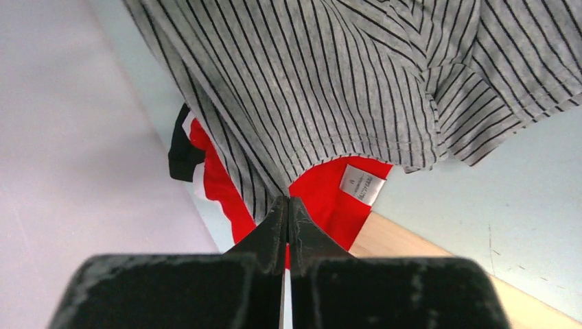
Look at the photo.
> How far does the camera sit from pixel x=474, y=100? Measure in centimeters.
Somewhere near 18.0 cm.
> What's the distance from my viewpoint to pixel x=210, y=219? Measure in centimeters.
I'd estimate 45.9 cm.
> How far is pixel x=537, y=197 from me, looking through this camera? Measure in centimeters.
Maybe 19.5 cm.
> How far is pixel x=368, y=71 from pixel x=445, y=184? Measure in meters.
About 0.109 m.
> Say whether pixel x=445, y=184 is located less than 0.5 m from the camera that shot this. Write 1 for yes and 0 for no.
1
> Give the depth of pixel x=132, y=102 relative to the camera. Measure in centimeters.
Close to 38.9 cm.
